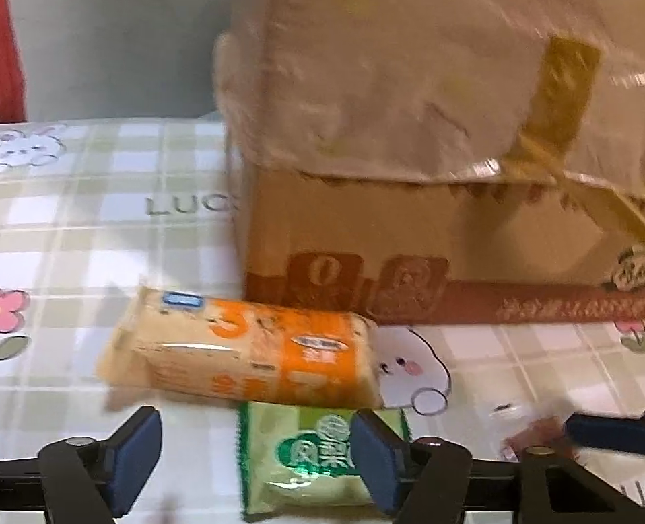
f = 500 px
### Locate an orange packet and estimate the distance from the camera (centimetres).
(242, 359), 20 cm

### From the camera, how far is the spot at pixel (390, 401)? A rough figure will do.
23 cm

